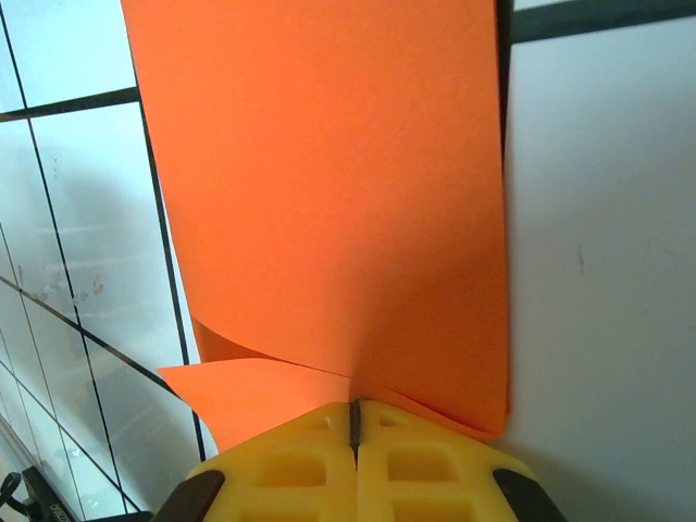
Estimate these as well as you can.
Q1. What's the depth of the surface at (568,449) in this frame?
A1. about 6.6 centimeters

Q2. So which is further, the surface at (69,208) or the surface at (438,462)?
A2. the surface at (69,208)

Q3. How far does the surface at (132,485) lie from the point of view of this shot?
A3. about 22.4 centimeters

Q4. What depth does the camera see the surface at (527,408) at?
A4. about 6.9 centimeters

Q5. camera to the surface at (161,482) distance pls
A5. about 19.2 centimeters

Q6. How far back from the lens is the surface at (210,230)?
A6. about 11.1 centimeters

